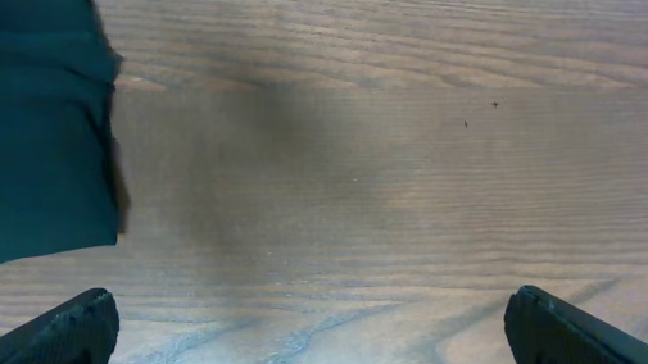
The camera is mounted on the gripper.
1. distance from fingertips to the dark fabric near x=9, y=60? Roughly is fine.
It measures 0.30 m.
